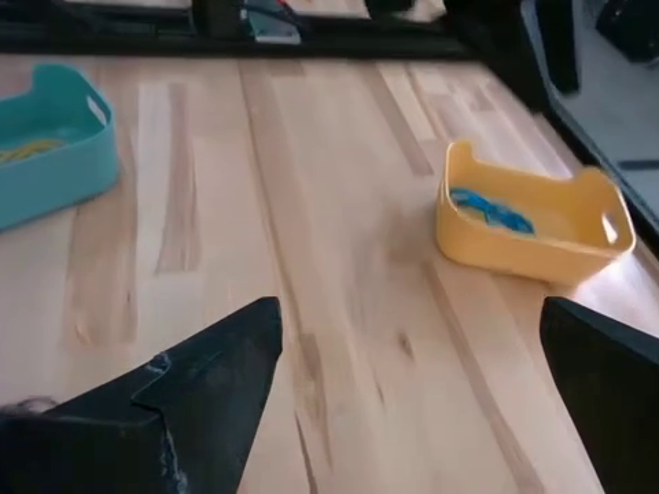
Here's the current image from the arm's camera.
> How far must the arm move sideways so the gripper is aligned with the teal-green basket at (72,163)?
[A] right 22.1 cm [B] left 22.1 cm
[B] left 22.1 cm
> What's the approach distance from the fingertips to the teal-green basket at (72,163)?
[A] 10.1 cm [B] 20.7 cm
[B] 20.7 cm
